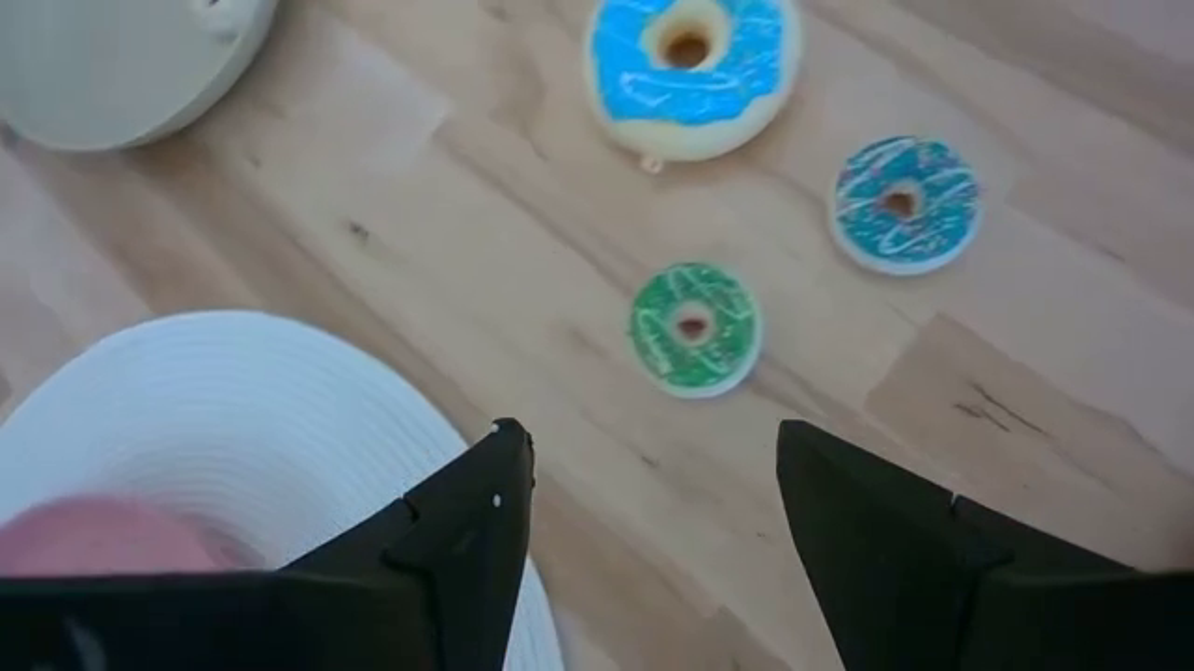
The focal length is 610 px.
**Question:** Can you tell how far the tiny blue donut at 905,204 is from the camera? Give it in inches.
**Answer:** 8.2 inches

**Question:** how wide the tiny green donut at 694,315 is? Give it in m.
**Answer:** 0.045 metres

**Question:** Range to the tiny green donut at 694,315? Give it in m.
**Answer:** 0.221 metres

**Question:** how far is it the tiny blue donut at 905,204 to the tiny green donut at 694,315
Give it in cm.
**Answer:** 8.1 centimetres

